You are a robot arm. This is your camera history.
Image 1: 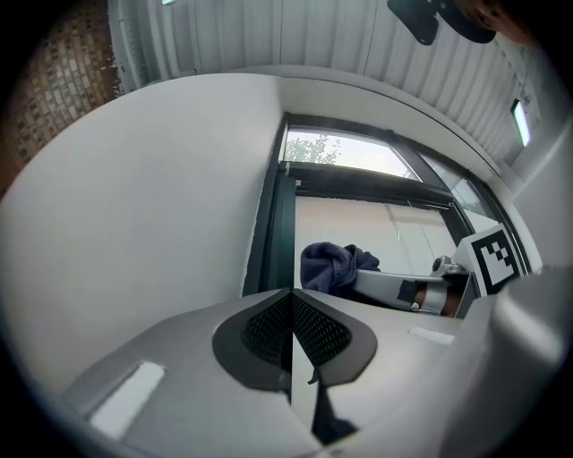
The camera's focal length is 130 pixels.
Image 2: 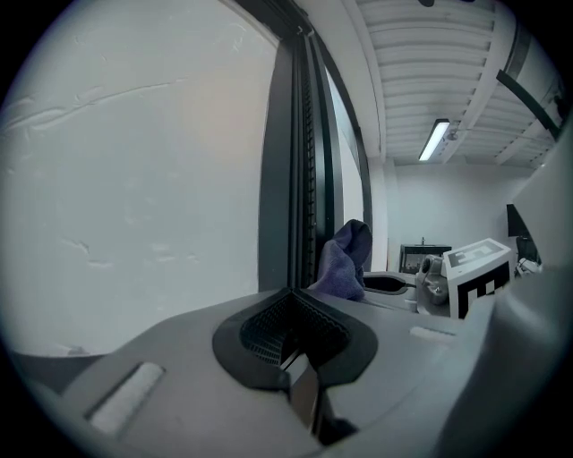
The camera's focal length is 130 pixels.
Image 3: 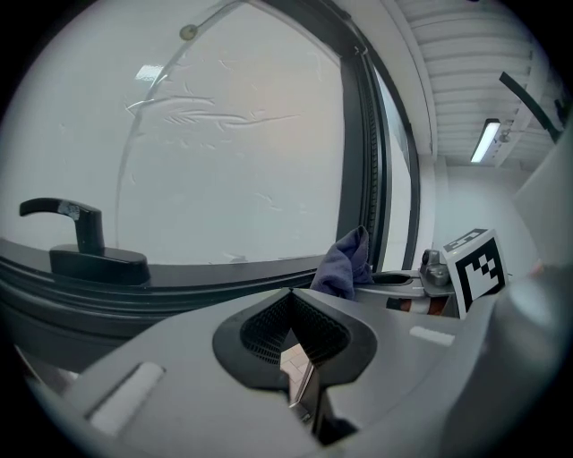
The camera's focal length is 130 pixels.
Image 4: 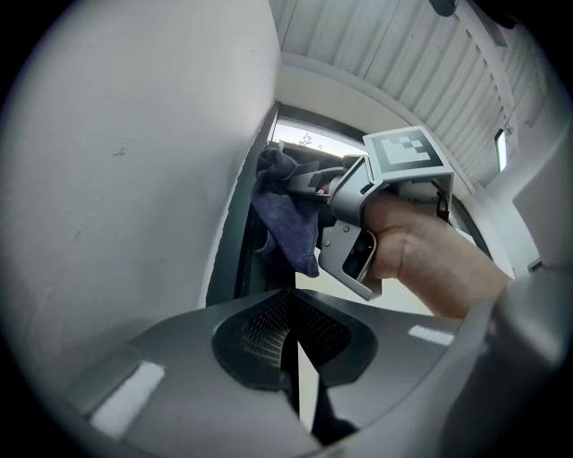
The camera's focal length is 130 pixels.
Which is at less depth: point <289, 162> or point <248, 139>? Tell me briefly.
Point <289, 162> sits closer.
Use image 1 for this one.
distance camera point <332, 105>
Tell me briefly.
I'd say 843 millimeters.
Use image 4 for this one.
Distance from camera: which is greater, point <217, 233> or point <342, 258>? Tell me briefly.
Point <217, 233> is more distant.
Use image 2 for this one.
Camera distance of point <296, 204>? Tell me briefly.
Around 160 millimeters.
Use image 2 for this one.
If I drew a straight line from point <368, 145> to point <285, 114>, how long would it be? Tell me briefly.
2705 millimeters or so.
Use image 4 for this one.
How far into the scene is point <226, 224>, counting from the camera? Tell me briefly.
It's about 158 millimeters away.
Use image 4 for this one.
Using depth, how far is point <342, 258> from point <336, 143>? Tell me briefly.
I get 1153 millimeters.
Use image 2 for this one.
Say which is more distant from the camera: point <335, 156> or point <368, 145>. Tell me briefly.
That would be point <368, 145>.
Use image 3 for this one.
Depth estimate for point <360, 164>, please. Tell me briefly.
273 millimeters.
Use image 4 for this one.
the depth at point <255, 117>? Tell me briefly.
Depth: 282 millimeters.
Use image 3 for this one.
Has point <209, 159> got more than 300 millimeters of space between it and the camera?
no
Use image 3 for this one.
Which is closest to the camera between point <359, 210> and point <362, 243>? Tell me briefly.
Point <362, 243> sits closer.
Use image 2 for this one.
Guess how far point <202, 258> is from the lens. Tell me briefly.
I'd estimate 127 millimeters.
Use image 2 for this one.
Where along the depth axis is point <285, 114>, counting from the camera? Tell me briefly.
Around 176 millimeters.
